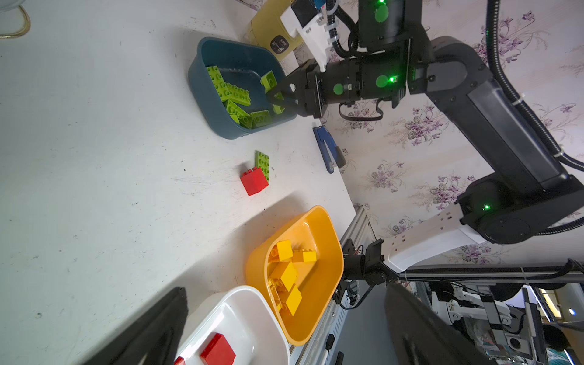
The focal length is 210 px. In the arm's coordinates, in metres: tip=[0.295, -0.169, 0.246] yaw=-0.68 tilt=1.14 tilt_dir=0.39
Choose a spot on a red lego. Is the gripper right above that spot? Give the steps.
Red lego: pixel (254, 181)
Spot straight below the gripper: (139, 293)
Gap right in the image: about 0.132 m
Gap up in the image: about 0.172 m
Image right, in the arm's axes = (cos(yaw), sin(yaw)) = (cos(-0.68), sin(-0.68)) = (0.778, -0.629)
Image up, in the arm's axes = (-sin(yaw), cos(yaw)) = (0.629, 0.778)
Move = gap right * image right + gap up * image up = 0.132 * (0.778, -0.629) + 0.172 * (0.629, 0.778) = (0.211, 0.051) m
Target = tip + move = (0.295, -0.169) + (0.211, 0.051) = (0.506, -0.118) m
Length of the move = sqrt(0.211^2 + 0.051^2) = 0.217 m
Lined up (within 0.02 m)? 0.217 >= 0.02, so no
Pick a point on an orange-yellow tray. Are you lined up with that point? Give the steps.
Orange-yellow tray: pixel (309, 231)
Spot straight below the gripper: (139, 293)
Gap right in the image: about 0.332 m
Gap up in the image: about 0.123 m
Image right, in the arm's axes = (cos(yaw), sin(yaw)) = (cos(-0.68), sin(-0.68)) = (0.778, -0.629)
Image up, in the arm's axes = (-sin(yaw), cos(yaw)) = (0.629, 0.778)
Move = gap right * image right + gap up * image up = 0.332 * (0.778, -0.629) + 0.123 * (0.629, 0.778) = (0.336, -0.113) m
Target = tip + move = (0.295, -0.169) + (0.336, -0.113) = (0.631, -0.282) m
Length of the move = sqrt(0.336^2 + (-0.113)^2) = 0.354 m
Lined up (within 0.02 m)? 0.354 >= 0.02, so no
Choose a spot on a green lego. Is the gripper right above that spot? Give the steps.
Green lego: pixel (262, 158)
Spot straight below the gripper: (139, 293)
Gap right in the image: about 0.164 m
Gap up in the image: about 0.242 m
Image right, in the arm's axes = (cos(yaw), sin(yaw)) = (cos(-0.68), sin(-0.68)) = (0.778, -0.629)
Image up, in the arm's axes = (-sin(yaw), cos(yaw)) = (0.629, 0.778)
Move = gap right * image right + gap up * image up = 0.164 * (0.778, -0.629) + 0.242 * (0.629, 0.778) = (0.280, 0.085) m
Target = tip + move = (0.295, -0.169) + (0.280, 0.085) = (0.575, -0.084) m
Length of the move = sqrt(0.280^2 + 0.085^2) = 0.293 m
Lined up (within 0.02 m)? 0.293 >= 0.02, so no
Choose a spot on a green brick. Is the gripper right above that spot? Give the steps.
Green brick: pixel (260, 117)
Spot straight below the gripper: (139, 293)
Gap right in the image: about 0.146 m
Gap up in the image: about 0.335 m
Image right, in the arm's axes = (cos(yaw), sin(yaw)) = (cos(-0.68), sin(-0.68)) = (0.778, -0.629)
Image up, in the arm's axes = (-sin(yaw), cos(yaw)) = (0.629, 0.778)
Move = gap right * image right + gap up * image up = 0.146 * (0.778, -0.629) + 0.335 * (0.629, 0.778) = (0.324, 0.169) m
Target = tip + move = (0.295, -0.169) + (0.324, 0.169) = (0.619, 0.000) m
Length of the move = sqrt(0.324^2 + 0.169^2) = 0.365 m
Lined up (within 0.02 m)? 0.365 >= 0.02, so no
